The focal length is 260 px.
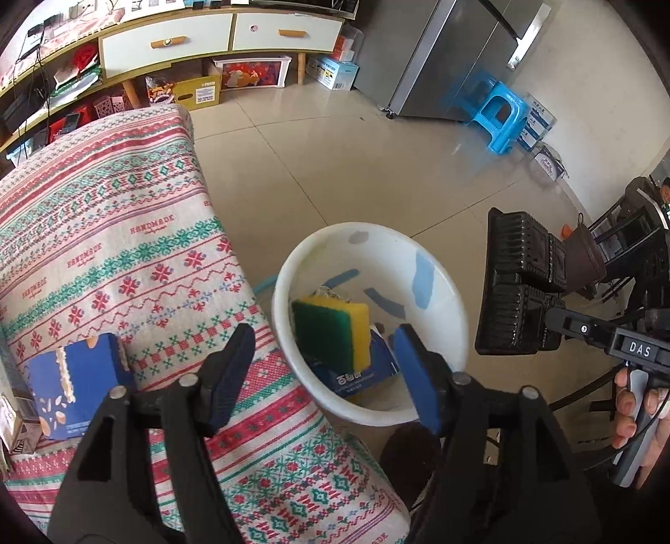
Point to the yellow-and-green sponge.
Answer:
(331, 330)

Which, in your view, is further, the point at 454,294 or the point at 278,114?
the point at 278,114

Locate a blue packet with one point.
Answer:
[356,376]

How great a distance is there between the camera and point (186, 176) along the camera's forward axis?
21.5 centimetres

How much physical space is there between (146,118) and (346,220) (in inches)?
20.58

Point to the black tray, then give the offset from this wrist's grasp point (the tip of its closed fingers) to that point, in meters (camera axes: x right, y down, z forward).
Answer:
(519, 293), offset (0.133, -0.015, 0.006)

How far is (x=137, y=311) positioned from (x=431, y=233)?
29.78 inches

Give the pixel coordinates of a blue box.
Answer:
[71, 381]

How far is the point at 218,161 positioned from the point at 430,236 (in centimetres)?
66.3

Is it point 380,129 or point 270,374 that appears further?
point 380,129

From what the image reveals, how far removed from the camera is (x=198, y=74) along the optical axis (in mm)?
763

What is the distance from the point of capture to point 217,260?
18.4cm

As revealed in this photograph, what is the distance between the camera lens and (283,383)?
0.500 ft

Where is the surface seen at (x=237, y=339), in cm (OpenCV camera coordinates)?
(-3.5, 3.0, 9.7)

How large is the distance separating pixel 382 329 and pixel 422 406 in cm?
28.7

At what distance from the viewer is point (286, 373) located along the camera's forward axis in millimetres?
157

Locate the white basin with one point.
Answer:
(444, 301)

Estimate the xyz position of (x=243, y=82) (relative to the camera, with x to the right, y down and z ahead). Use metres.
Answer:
(-0.347, -0.782, 0.871)

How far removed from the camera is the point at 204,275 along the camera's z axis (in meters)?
0.176

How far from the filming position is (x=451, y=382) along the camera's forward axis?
0.071 m

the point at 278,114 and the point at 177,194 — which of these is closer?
the point at 177,194

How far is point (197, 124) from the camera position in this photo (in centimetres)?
72.0
